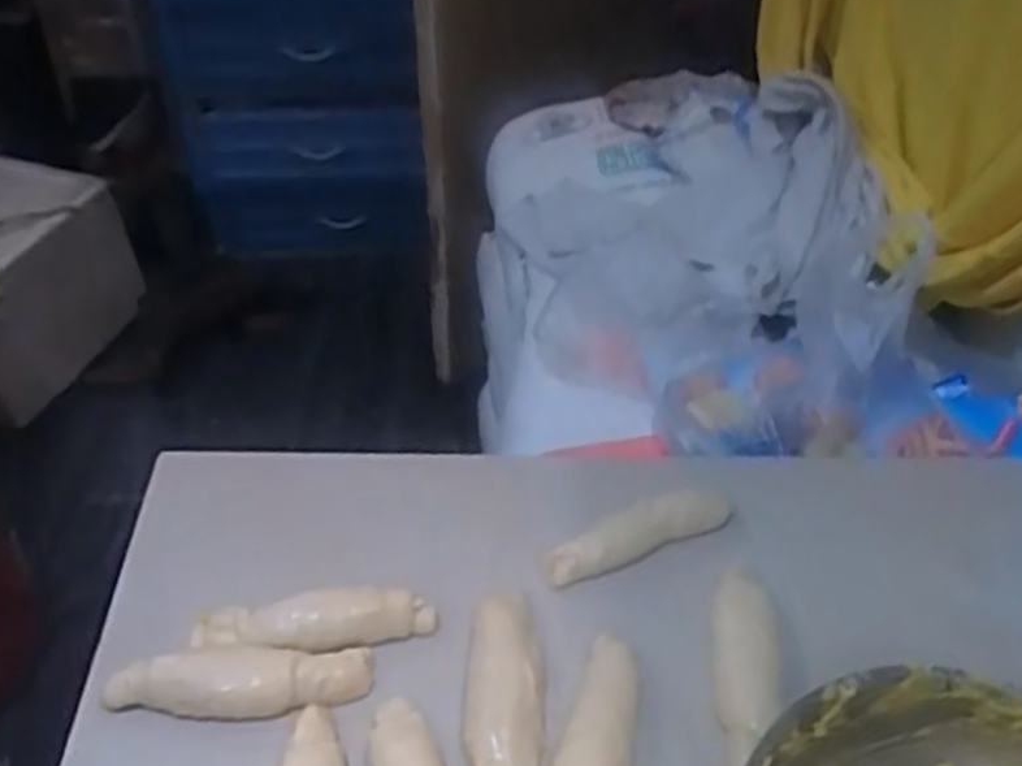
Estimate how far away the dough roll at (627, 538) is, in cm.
52.0
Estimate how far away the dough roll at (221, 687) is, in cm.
44.7
